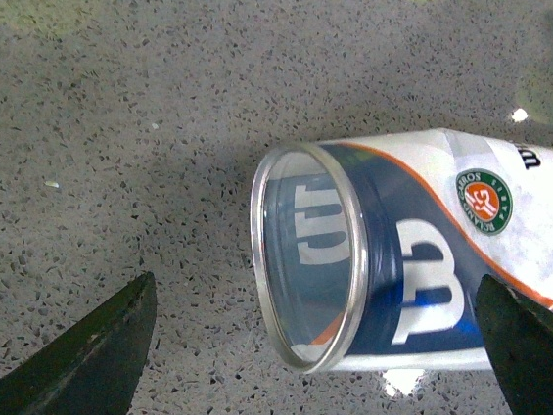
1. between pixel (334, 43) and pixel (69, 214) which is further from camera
Comparing pixel (334, 43) with pixel (69, 214), the object at greater depth is pixel (334, 43).
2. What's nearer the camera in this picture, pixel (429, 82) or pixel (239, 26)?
Of pixel (429, 82) and pixel (239, 26), the shallower in depth is pixel (239, 26).
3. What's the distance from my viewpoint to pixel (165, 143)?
The distance between the lens and pixel (165, 143) is 166 millimetres.
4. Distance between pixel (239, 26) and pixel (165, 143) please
The direct distance between pixel (239, 26) and pixel (165, 143) works out to 76 millimetres.
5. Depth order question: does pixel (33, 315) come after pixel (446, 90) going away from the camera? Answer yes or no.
No.
